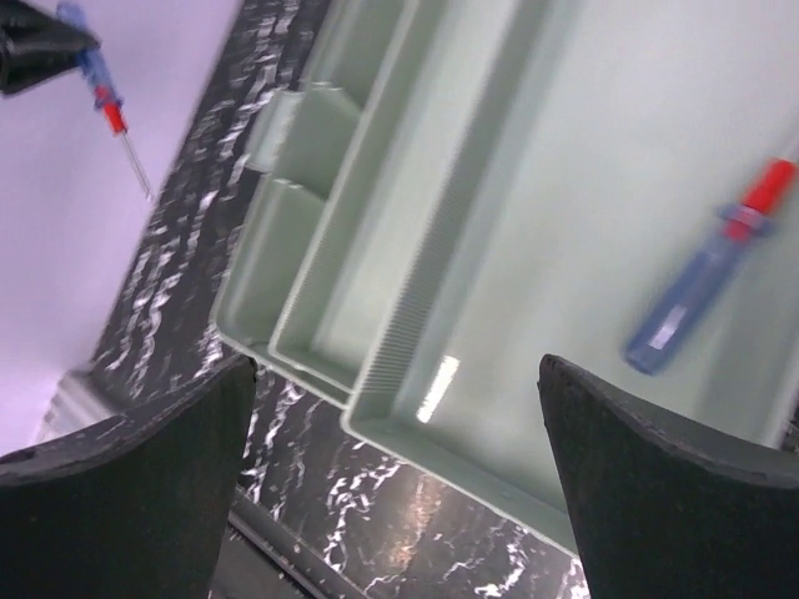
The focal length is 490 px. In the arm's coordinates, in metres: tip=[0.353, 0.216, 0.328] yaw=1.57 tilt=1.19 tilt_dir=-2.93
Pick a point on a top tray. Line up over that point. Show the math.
Top tray: pixel (599, 187)
Spot straight below the gripper: (510, 396)
Offset right in the image ≈ 0.055 m
Offset up in the image ≈ 0.102 m
Image right, in the arm's axes = (cos(yaw), sin(yaw)) = (cos(1.57), sin(1.57)) = (0.001, 1.000)
Image up, in the arm's axes = (-sin(yaw), cos(yaw)) = (-1.000, 0.001)
Move = offset right × image right + offset up × image up = 0.055 × (0.001, 1.000) + 0.102 × (-1.000, 0.001) = (-0.102, 0.055) m
Goal = tip + move = (0.353, 0.216) + (-0.102, 0.055) = (0.251, 0.271) m
Length of the move = √((-0.102)² + 0.055²) = 0.116 m
Already lined up (within 0.02 m)? 0.116 ≥ 0.02, so no
